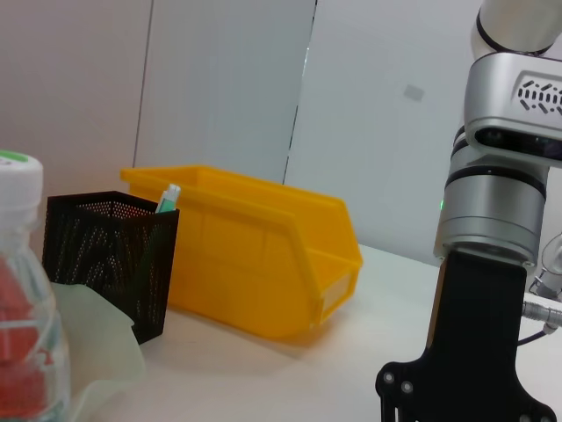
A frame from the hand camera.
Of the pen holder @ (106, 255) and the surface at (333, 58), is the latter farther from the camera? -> yes
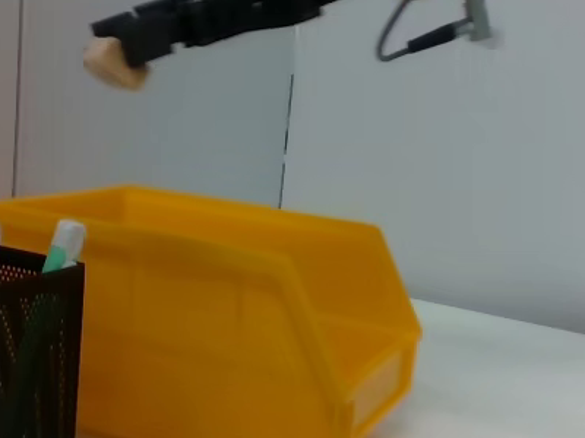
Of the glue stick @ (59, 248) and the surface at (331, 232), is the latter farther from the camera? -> yes
